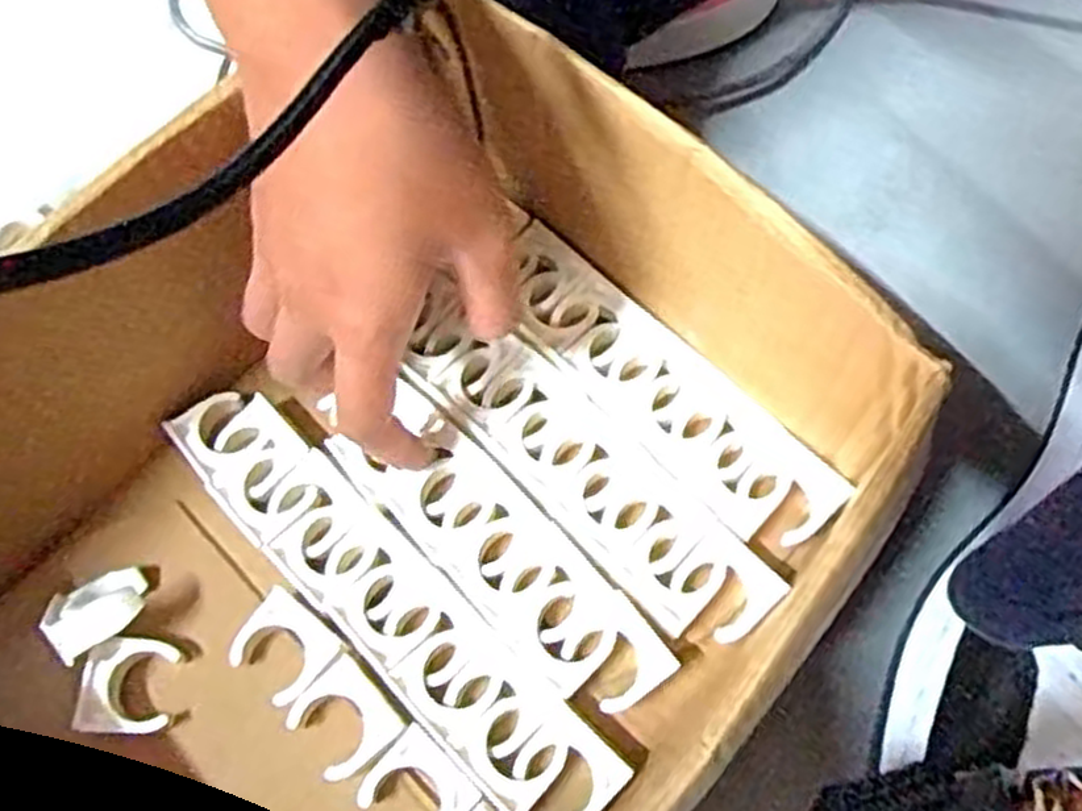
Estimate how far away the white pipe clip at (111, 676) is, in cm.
33.9
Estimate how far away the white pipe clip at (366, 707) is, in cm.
33.3
